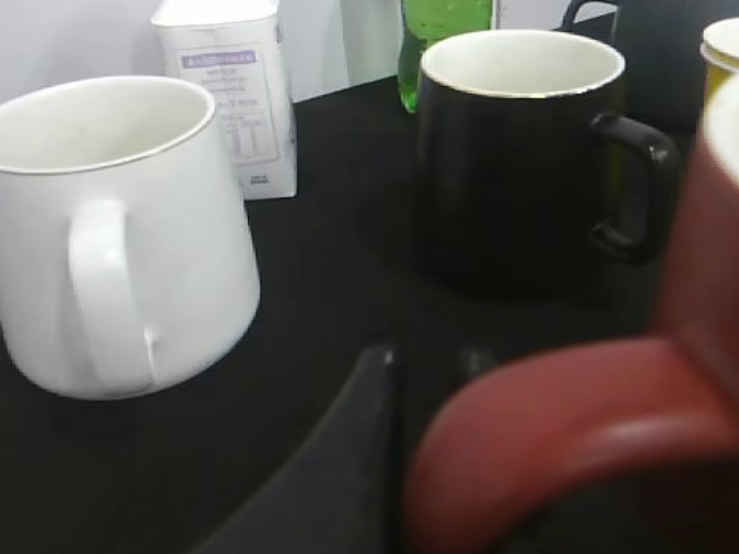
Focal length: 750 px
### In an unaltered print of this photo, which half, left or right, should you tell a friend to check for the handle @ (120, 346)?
Left.

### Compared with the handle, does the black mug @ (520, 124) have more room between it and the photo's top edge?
No.

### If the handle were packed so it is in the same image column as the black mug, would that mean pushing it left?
No.

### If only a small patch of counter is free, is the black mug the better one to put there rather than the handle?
No.

